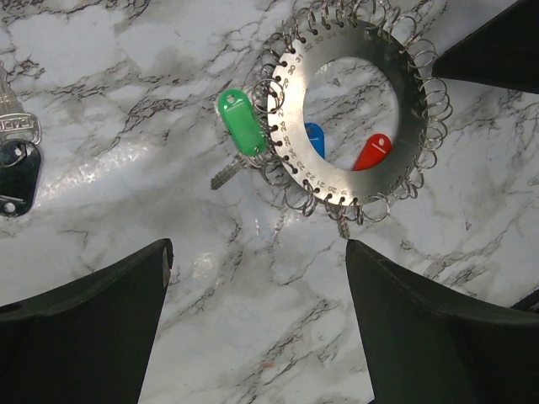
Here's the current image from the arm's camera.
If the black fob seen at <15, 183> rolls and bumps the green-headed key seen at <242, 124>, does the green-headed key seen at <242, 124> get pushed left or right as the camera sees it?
Right.
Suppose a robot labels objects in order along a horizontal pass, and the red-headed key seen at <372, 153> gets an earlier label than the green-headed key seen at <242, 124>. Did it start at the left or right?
Right.
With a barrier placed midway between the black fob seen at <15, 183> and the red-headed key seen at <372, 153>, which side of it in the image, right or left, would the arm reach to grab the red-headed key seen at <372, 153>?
Right.
